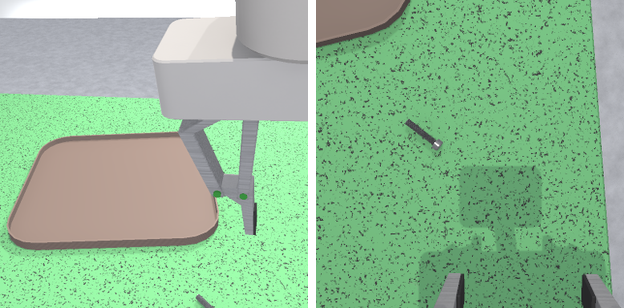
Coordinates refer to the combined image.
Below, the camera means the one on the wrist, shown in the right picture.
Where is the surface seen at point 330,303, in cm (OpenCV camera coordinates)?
(-11.6, 12.6, 33.8)

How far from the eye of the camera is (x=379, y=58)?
0.332 m

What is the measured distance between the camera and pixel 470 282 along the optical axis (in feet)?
1.106

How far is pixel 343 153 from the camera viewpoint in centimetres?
33.5

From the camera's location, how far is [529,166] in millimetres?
334

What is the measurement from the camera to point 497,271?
1.105ft

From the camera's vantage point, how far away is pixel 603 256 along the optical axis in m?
0.336

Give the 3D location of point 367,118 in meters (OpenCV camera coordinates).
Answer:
(-0.086, -0.030, 0.334)

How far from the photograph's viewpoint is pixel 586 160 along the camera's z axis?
1.096 ft

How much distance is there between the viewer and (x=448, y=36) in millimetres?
332

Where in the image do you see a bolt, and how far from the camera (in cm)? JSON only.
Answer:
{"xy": [424, 135], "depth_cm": 32.7}

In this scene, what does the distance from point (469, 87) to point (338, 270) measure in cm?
19.0
